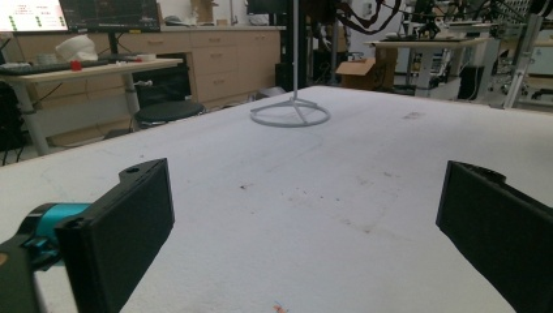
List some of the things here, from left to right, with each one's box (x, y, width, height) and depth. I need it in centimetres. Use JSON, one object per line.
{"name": "white desk", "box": [0, 87, 553, 226], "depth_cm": 22.6}
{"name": "black keyboard", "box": [0, 60, 108, 16], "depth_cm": 120.5}
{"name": "white desk", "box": [0, 59, 181, 96], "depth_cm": 149.7}
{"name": "wooden drawer cabinet", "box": [119, 33, 73, 20], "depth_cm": 242.6}
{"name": "black round stool", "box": [134, 100, 71, 29], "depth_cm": 125.2}
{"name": "wooden drawer cabinet", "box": [190, 31, 46, 17], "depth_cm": 267.5}
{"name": "wooden drawer cabinet", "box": [193, 46, 46, 30], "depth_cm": 287.6}
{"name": "wooden drawer cabinet", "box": [196, 72, 43, 30], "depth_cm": 300.8}
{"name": "wooden drawer cabinet", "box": [239, 31, 41, 62], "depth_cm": 325.8}
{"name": "gray round metal stand", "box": [250, 0, 80, 128], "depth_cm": 47.2}
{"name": "cardboard box", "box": [336, 48, 62, 43], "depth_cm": 234.0}
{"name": "white desk", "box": [365, 38, 124, 61], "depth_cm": 188.9}

